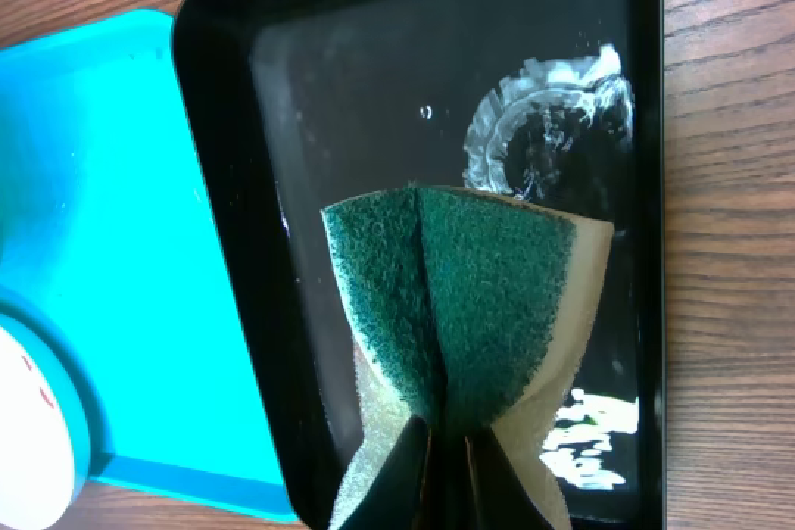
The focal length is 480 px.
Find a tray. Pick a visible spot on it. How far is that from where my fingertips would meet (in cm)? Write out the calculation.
Where the fingertips would meet: at (445, 438), depth: about 9.5 cm
Tray: at (105, 273), depth: about 31.3 cm
Forward = object depth - fingertip depth = 31.3 - 9.5 = 21.8 cm
Right of the fingertips: about -22.5 cm
Down from the fingertips: about -2.8 cm
Total distance = sqrt(forward^2 + right^2 + down^2) = sqrt(21.8^2 + (-22.5)^2 + (-2.8)^2) = 31.5 cm
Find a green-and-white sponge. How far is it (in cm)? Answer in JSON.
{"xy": [468, 267], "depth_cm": 9.1}
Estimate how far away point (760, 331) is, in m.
0.189
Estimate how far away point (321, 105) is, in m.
0.222
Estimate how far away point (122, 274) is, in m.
0.307
